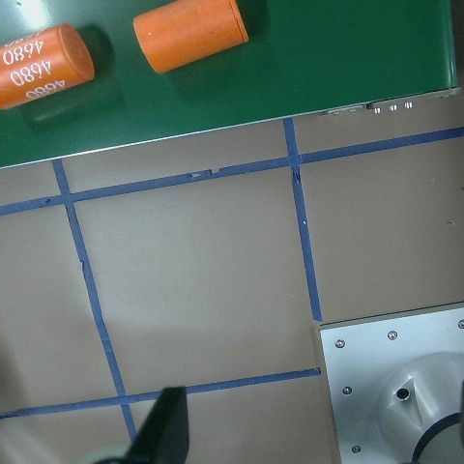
With the gripper as reference, the orange cylinder at (x=48, y=62) sits to the left.
Measured along the approach axis, the fingertips are short of the orange cylinder at (x=48, y=62) by 8in.
For the fingers to point right at the orange cylinder at (x=48, y=62), the wrist-cam view says move up.
